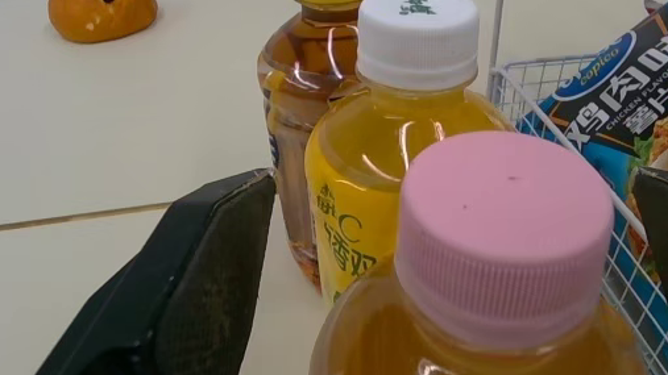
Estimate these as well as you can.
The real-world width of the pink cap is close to 3 centimeters.
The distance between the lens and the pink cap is 7 centimeters.
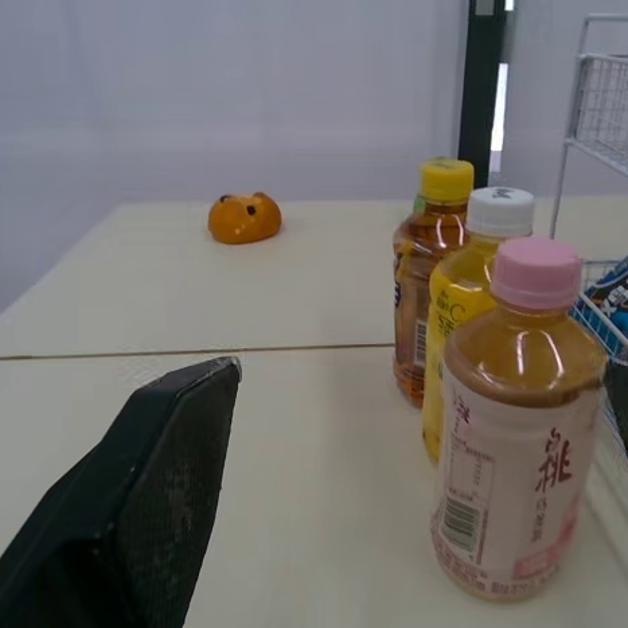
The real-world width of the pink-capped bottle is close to 6 centimeters.
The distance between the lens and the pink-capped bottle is 20 centimeters.
